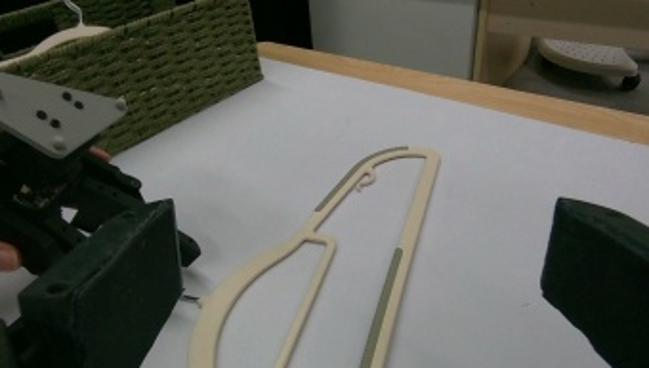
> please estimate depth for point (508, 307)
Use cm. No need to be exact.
around 25 centimeters
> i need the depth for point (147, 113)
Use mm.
around 461 millimeters
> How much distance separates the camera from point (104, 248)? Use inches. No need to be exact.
around 3 inches
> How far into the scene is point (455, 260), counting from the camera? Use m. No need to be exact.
around 0.28 meters
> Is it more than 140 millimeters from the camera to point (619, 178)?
yep
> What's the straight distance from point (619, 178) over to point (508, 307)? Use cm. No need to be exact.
around 17 centimeters
